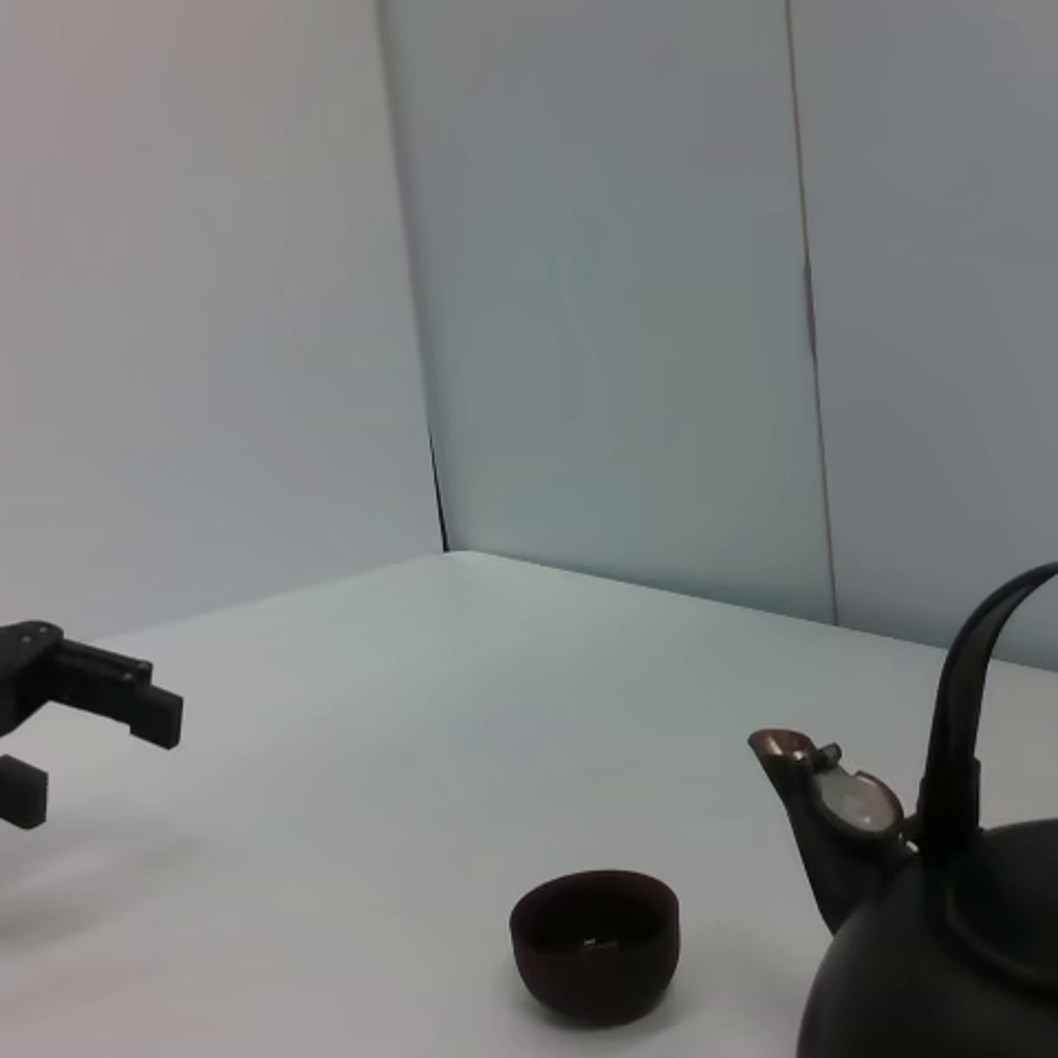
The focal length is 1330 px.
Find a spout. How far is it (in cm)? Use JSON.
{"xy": [845, 816], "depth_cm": 30.9}
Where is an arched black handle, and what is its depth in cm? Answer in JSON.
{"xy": [948, 803], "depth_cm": 28.0}
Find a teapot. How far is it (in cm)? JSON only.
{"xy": [1048, 937], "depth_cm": 23.6}
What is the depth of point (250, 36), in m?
0.912
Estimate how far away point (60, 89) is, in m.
0.839
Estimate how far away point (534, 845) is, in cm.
51.6
